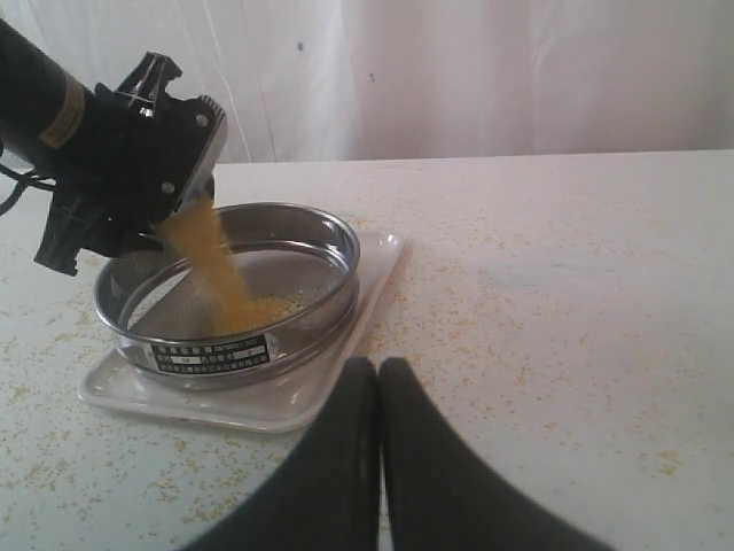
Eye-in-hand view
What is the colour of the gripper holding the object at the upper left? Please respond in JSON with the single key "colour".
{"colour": "black"}
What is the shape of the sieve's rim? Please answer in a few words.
Round, like a circle.
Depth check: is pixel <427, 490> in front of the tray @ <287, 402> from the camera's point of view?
Yes.
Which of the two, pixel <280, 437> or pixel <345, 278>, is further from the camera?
pixel <345, 278>
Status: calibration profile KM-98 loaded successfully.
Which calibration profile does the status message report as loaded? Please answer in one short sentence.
The loaded calibration profile is KM-98.
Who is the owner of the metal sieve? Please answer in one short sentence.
The photo does not show who owns the metal sieve.
